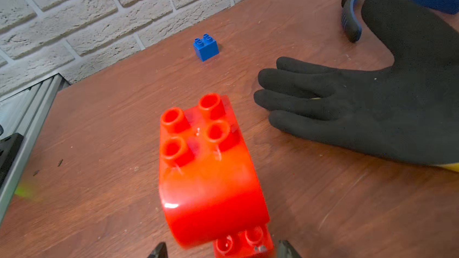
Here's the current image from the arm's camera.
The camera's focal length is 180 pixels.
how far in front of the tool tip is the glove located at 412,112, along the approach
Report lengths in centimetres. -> approx. 6.9 centimetres
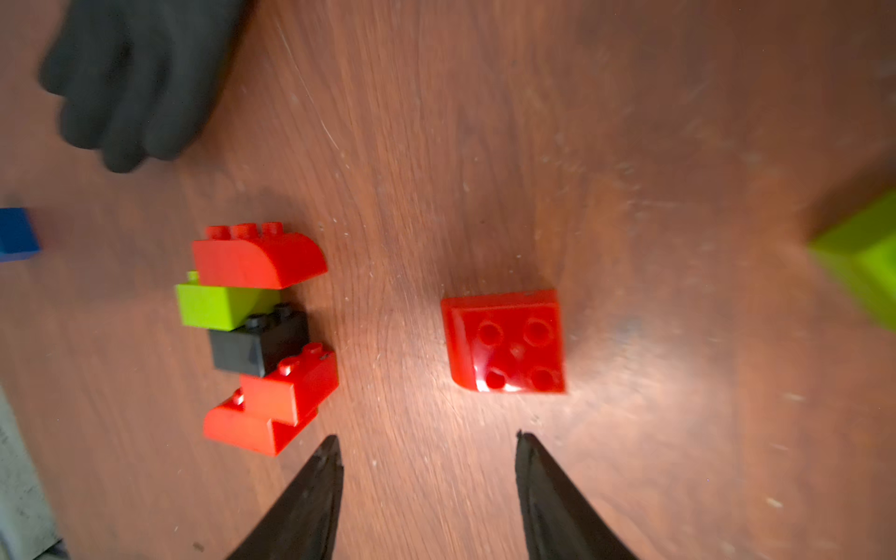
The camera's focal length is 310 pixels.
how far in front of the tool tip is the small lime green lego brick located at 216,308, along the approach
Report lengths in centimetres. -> approx. 5.7 centimetres
